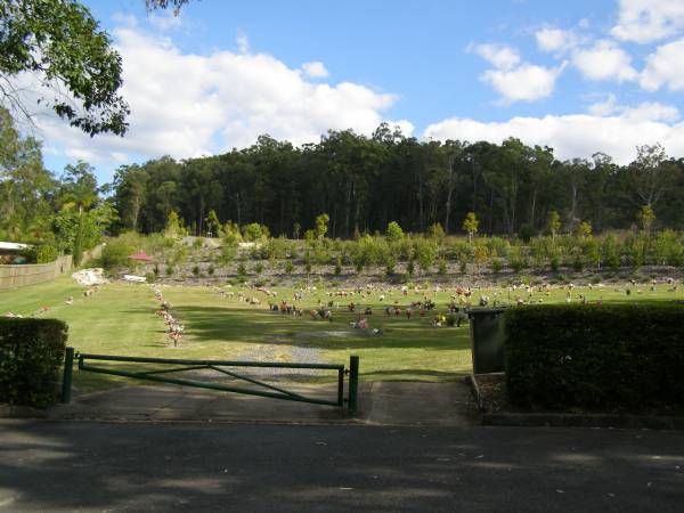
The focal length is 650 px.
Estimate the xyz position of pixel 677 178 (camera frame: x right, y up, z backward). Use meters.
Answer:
(31.36, 7.29, -60.50)

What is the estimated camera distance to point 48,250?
146 ft

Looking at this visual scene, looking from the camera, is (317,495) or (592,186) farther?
(592,186)

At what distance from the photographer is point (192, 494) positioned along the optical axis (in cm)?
491

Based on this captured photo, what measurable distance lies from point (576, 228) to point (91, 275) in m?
46.5

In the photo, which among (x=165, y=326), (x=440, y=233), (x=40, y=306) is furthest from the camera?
(x=440, y=233)

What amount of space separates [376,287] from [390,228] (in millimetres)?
14268

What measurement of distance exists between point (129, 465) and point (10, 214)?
230 feet

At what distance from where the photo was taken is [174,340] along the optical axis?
46.4 ft

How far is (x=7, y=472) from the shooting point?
543cm

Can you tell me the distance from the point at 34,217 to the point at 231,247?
113 feet

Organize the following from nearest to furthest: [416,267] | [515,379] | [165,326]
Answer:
[515,379], [165,326], [416,267]

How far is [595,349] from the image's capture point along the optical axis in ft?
24.0

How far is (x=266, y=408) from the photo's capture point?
27.2ft

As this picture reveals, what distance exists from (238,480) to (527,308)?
13.2ft

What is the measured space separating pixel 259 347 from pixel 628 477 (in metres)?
10.1

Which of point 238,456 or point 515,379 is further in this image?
point 515,379

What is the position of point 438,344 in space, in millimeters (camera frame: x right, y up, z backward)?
(2152, -1974, -14469)

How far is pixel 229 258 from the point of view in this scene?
4388 centimetres

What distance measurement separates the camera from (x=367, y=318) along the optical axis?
20.2 metres

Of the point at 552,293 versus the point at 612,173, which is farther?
the point at 612,173

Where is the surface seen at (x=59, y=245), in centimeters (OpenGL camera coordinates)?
(-2382, 91, -5469)

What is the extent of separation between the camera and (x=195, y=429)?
721 centimetres
